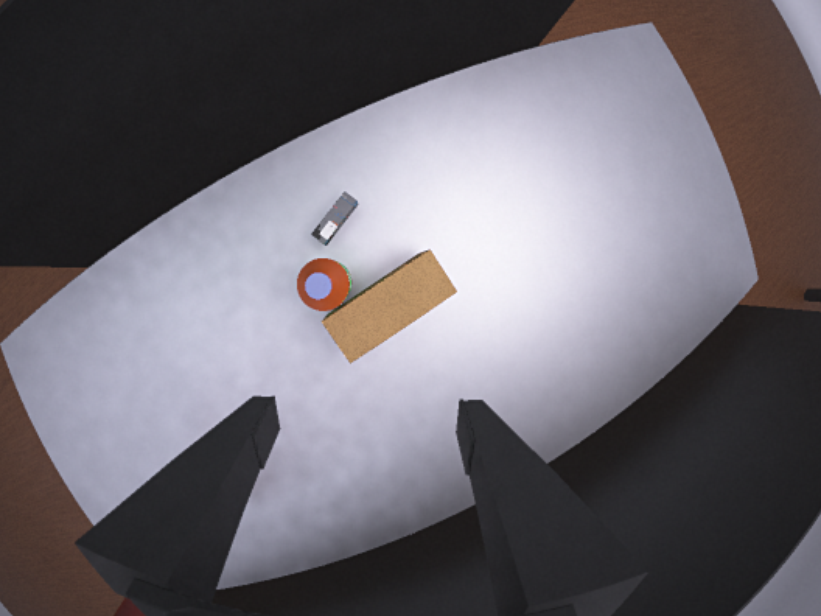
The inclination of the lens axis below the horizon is 81 deg.
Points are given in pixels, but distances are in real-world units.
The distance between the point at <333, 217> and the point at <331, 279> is 0.132 meters.
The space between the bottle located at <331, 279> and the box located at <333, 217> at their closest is 0.022 meters.
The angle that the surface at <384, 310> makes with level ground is 0 deg.
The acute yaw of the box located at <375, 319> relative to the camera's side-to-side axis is 33 deg.
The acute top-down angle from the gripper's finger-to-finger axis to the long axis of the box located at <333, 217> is 53 deg.
